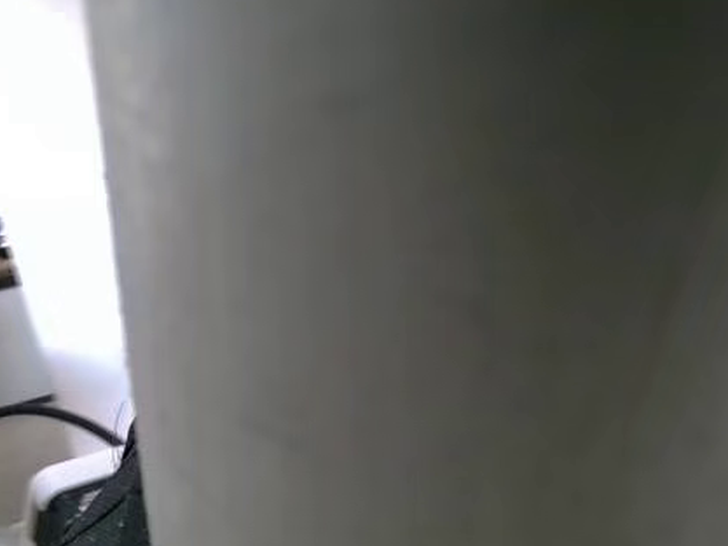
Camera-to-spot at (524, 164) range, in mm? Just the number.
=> 41
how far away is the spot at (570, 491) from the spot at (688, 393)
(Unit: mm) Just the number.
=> 10
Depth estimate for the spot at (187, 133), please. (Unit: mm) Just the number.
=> 45
